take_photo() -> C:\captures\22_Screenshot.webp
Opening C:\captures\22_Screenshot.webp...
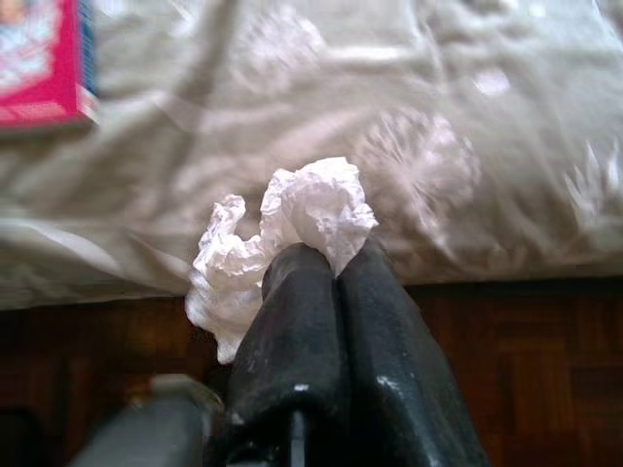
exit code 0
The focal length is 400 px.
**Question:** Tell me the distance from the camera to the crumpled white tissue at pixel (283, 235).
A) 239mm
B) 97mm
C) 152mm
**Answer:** B

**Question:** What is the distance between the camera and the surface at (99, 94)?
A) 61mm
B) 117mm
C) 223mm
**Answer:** C

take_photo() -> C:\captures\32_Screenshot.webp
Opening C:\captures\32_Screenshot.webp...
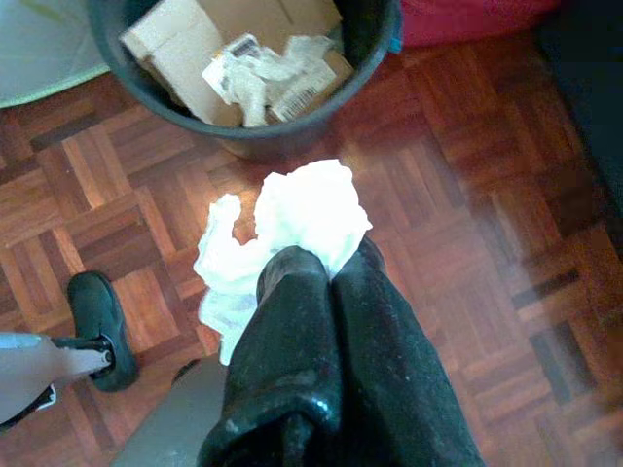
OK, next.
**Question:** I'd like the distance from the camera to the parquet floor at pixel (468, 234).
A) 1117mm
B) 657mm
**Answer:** B

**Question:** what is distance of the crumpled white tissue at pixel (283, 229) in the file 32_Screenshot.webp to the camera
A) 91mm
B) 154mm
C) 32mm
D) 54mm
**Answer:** A

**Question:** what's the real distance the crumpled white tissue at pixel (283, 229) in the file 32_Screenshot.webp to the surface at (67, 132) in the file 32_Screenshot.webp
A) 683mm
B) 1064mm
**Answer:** A

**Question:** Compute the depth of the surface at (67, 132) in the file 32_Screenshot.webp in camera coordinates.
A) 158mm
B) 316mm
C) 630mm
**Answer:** C

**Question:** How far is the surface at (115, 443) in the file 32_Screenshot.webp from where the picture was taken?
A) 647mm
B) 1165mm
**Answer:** A

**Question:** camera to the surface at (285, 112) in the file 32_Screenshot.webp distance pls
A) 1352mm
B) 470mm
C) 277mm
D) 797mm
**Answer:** B

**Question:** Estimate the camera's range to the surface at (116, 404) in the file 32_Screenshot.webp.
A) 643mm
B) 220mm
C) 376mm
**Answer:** A

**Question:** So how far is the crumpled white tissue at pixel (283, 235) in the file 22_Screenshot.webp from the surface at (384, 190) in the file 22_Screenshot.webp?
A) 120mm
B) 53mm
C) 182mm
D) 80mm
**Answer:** C

